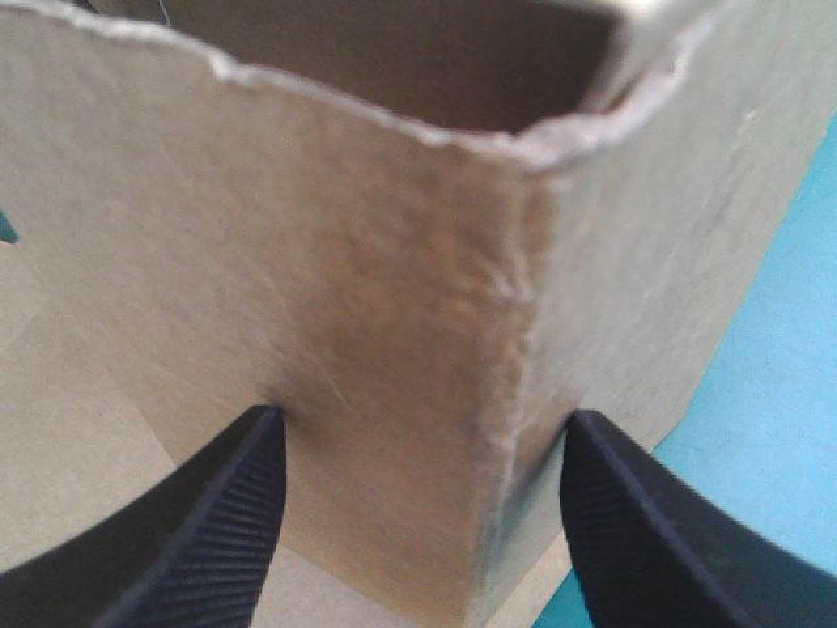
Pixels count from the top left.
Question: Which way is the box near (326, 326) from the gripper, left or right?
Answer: left

